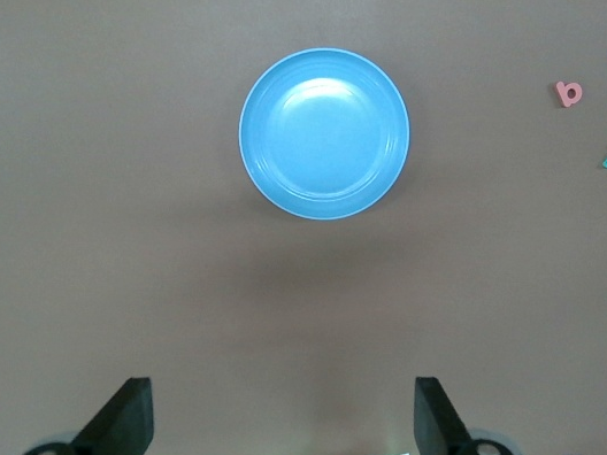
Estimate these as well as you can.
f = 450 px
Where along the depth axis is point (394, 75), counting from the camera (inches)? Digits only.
20.2
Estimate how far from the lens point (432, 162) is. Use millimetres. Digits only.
544
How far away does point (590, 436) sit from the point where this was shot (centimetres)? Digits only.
66.0
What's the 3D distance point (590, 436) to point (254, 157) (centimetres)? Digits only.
64.2
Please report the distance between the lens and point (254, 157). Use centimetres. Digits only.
52.8
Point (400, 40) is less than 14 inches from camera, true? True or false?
false
